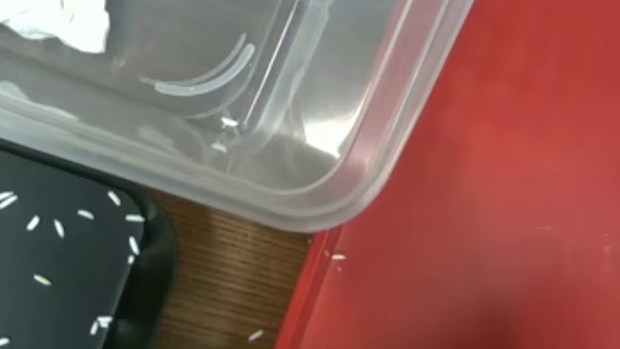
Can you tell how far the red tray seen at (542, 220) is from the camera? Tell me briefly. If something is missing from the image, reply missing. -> 26.5 centimeters from the camera.
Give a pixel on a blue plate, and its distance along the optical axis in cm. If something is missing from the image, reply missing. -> missing
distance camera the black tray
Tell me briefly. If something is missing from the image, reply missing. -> About 21.0 centimeters from the camera.
